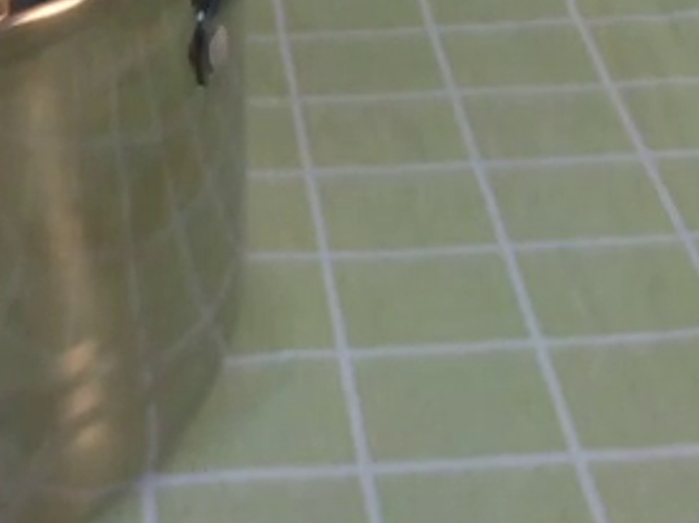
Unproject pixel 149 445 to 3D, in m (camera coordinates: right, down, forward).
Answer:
(-0.043, 0.040, 0.331)

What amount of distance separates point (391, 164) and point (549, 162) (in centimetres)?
4.4

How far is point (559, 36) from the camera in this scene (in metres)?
0.490

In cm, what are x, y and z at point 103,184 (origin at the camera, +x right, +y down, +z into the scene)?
(-4.5, -1.4, 28.1)

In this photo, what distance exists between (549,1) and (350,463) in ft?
0.714

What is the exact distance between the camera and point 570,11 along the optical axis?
1.645 ft

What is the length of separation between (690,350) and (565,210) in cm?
6.0

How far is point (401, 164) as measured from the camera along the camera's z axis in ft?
1.424

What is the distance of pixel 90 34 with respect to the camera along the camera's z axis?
0.256m

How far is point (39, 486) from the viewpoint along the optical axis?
12.10 inches

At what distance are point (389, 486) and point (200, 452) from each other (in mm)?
43

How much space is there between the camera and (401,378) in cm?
36.5

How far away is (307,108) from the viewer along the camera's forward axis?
0.455 meters

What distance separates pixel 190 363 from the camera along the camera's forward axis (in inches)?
13.25

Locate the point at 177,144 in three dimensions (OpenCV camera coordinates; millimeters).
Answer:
(-33, -22, 296)

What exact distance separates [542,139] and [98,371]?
184 mm

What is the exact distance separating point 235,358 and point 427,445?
0.052 metres

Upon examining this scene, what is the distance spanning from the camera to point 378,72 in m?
0.471
